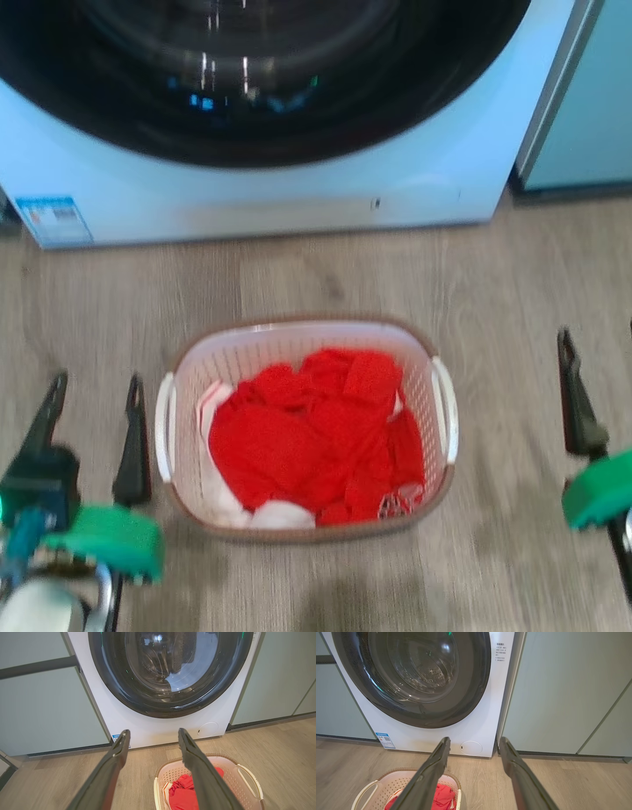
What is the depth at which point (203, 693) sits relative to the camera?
18.21 inches

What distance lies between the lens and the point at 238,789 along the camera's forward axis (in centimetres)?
40.4

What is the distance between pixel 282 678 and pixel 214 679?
372mm

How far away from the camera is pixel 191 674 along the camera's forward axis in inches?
17.71

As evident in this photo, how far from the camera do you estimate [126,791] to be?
0.517 metres

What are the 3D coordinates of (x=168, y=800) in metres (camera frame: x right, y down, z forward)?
(0.036, 0.287, 0.413)

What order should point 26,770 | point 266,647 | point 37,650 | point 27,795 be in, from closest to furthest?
1. point 37,650
2. point 266,647
3. point 27,795
4. point 26,770

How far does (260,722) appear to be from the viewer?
693 millimetres

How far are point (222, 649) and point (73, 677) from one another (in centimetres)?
49.9

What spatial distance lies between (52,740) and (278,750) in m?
1.145

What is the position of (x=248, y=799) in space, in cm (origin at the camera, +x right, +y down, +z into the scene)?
(27.9, 25.3, 35.5)

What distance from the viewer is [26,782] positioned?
57.6 cm

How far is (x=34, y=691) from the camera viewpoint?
0.412 m

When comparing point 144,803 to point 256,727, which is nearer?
point 144,803

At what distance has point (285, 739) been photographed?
66.1cm

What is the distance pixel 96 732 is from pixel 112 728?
0.308ft

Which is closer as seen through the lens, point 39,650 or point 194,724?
point 39,650

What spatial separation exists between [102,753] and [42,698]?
15.65 inches

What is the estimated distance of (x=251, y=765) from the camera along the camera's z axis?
0.562 metres

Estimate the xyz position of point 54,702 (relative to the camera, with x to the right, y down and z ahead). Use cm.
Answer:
(-39.0, -5.6, 44.7)

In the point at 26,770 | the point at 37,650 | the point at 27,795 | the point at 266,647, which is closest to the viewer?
the point at 37,650

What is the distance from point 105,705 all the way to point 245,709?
2.165ft

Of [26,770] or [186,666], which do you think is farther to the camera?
[26,770]
